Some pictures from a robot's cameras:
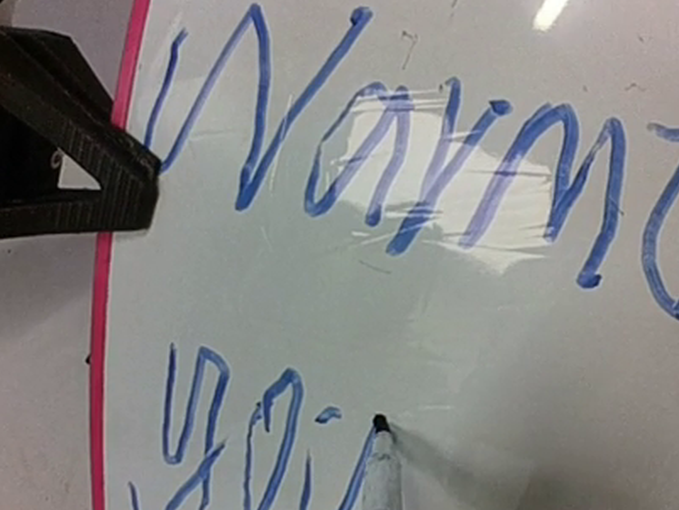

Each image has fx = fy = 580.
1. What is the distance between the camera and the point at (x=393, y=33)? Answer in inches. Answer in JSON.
{"answer_in": 4.9}
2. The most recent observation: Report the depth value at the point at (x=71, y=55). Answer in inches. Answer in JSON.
{"answer_in": 7.0}
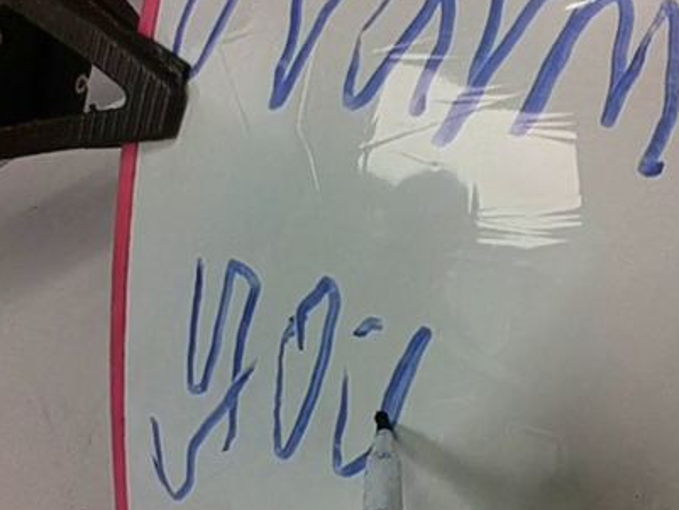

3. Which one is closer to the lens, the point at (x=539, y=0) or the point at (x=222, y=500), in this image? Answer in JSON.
{"answer": "point at (x=539, y=0)"}
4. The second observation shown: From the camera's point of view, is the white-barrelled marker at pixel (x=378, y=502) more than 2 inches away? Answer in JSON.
{"answer": true}
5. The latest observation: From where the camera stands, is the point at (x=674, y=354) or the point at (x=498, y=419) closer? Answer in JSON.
{"answer": "point at (x=674, y=354)"}
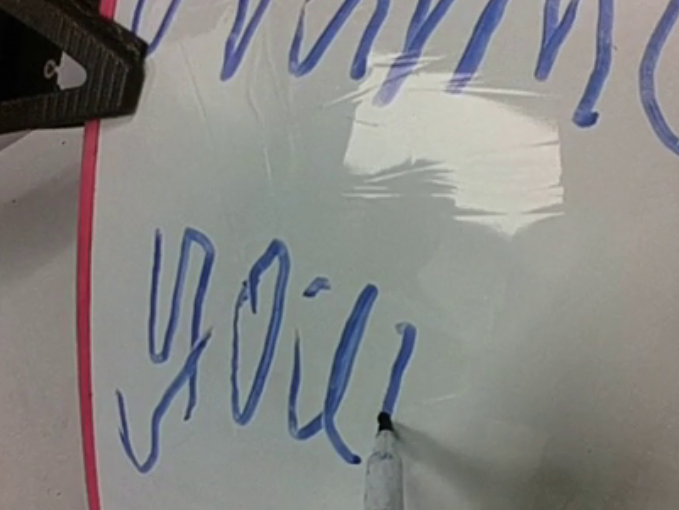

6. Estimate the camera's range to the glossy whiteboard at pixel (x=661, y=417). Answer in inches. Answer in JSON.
{"answer_in": 4.3}
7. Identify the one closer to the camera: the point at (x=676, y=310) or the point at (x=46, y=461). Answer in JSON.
{"answer": "point at (x=676, y=310)"}
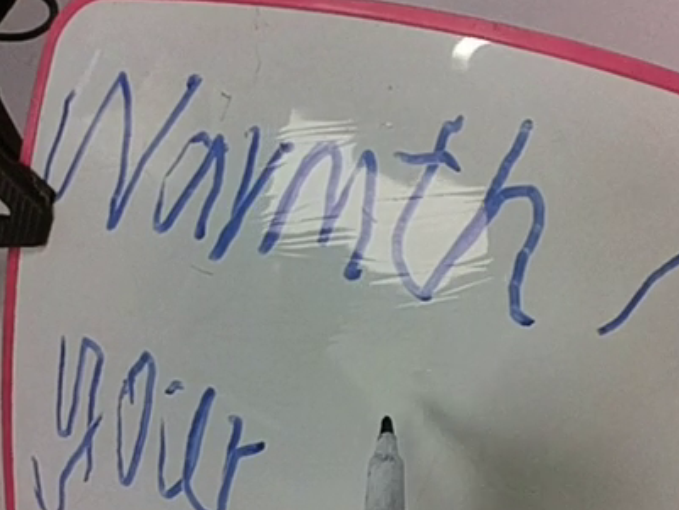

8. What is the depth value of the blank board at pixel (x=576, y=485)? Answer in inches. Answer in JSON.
{"answer_in": 5.6}
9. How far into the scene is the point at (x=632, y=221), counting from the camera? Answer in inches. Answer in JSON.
{"answer_in": 5.3}
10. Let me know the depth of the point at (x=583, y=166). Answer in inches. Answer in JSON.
{"answer_in": 5.5}
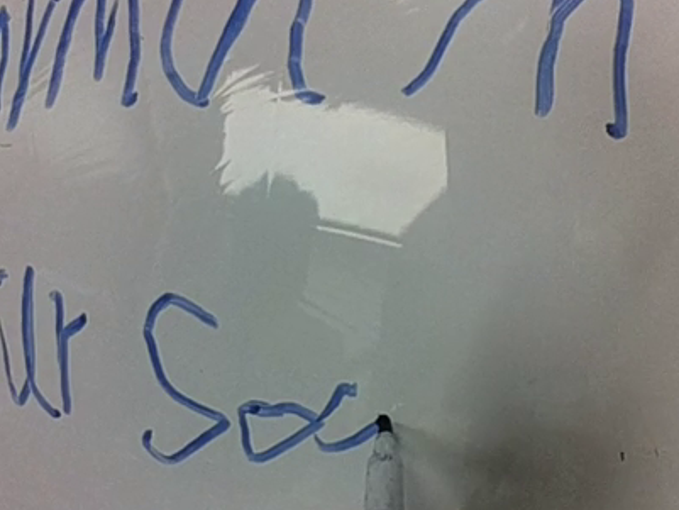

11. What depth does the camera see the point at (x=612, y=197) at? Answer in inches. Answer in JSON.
{"answer_in": 4.4}
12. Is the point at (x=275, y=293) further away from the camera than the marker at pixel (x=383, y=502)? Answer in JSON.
{"answer": true}
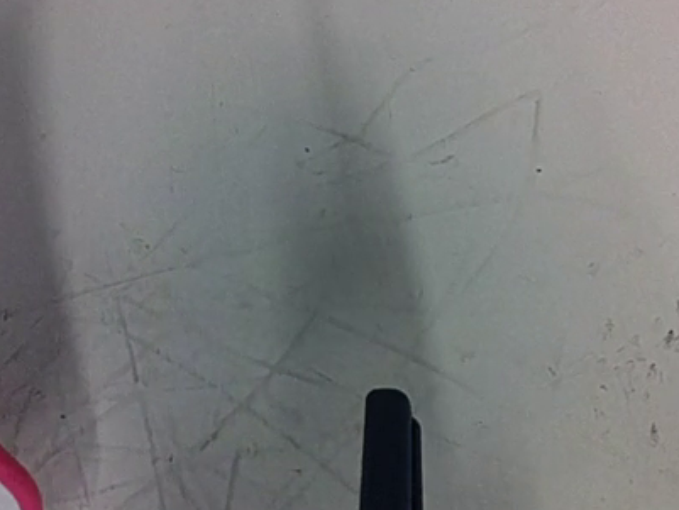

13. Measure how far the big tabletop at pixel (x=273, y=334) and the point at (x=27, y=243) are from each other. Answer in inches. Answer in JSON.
{"answer_in": 4.1}
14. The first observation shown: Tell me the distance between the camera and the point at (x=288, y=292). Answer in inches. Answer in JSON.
{"answer_in": 5.6}
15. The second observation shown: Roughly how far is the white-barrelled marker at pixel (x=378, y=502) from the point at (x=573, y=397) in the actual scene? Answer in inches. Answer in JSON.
{"answer_in": 1.8}
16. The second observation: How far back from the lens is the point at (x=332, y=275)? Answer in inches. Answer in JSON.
{"answer_in": 5.4}
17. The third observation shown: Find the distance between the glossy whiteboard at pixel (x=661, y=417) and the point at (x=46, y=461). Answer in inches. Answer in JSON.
{"answer_in": 11.4}
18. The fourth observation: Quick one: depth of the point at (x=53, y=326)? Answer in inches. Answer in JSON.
{"answer_in": 7.7}
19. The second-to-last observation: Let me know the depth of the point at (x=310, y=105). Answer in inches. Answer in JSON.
{"answer_in": 5.0}
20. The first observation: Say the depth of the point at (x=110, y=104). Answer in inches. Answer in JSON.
{"answer_in": 6.7}
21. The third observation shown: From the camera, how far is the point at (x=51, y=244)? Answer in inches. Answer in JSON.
{"answer_in": 15.6}
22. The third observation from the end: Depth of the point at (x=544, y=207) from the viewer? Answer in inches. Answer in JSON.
{"answer_in": 5.6}
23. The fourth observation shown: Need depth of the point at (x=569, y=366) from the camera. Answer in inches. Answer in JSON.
{"answer_in": 5.6}
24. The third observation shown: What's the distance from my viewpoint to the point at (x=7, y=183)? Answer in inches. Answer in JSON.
{"answer_in": 18.3}
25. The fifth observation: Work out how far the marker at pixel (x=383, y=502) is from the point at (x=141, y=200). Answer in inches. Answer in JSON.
{"answer_in": 3.6}
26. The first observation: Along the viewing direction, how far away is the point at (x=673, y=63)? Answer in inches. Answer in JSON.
{"answer_in": 4.0}
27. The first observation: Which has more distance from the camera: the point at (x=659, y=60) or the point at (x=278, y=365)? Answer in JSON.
{"answer": "point at (x=278, y=365)"}
